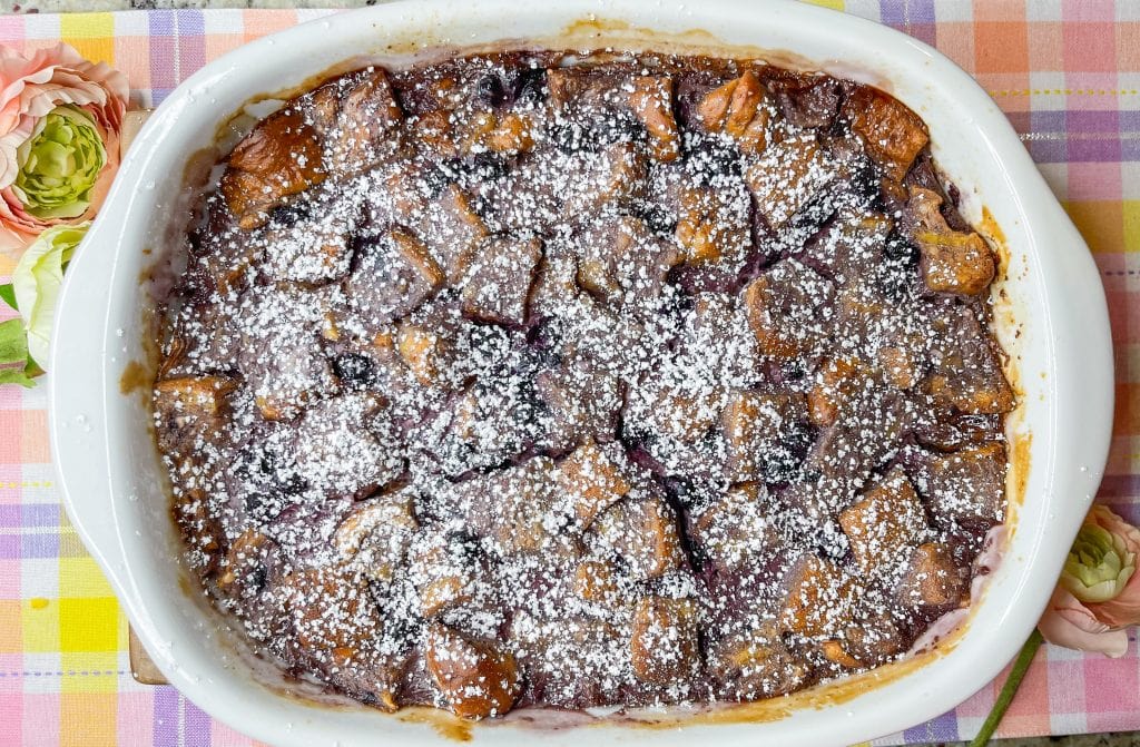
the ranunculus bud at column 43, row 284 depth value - 44.6 centimeters.
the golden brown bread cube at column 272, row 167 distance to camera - 42.0 centimeters.
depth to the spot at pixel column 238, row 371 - 42.9 centimeters.
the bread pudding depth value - 42.3 centimeters.
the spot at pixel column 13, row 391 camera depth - 48.0 centimeters.
